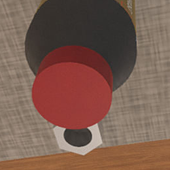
**Find the distance between the bottle at column 82, row 39 and the nut at column 79, row 138. Use inches. Digits only.**
6

**Is the bottle at column 82, row 39 or is the nut at column 79, row 138 the farther one from the camera?**
nut

**The spot at column 4, row 124 is how far from the camera, in inches? Digits only.**
12

**For the spot at column 39, row 127 and the spot at column 123, row 1, whose distance to the camera is larger?**
spot at column 39, row 127

**Tell me the distance from the camera to the spot at column 6, row 161. Use inches. Digits only.**
61

**Camera distance of the spot at column 116, row 119, in inches? Digits only.**
12

